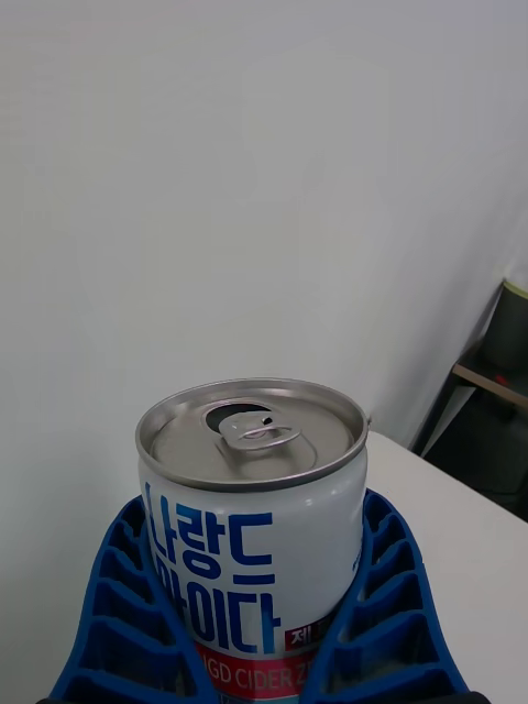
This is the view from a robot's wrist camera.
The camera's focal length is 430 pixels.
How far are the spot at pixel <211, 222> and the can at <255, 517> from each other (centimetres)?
Approximately 20.8 cm.
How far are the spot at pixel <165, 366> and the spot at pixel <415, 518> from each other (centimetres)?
Approximately 45.0 cm.
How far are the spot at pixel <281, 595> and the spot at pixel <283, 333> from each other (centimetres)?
Approximately 30.5 cm.
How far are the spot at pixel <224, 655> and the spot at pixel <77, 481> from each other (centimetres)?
Approximately 20.7 cm.
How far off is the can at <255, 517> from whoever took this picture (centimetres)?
Approximately 8.0 cm.
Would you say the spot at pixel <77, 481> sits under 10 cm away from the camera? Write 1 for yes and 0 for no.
0
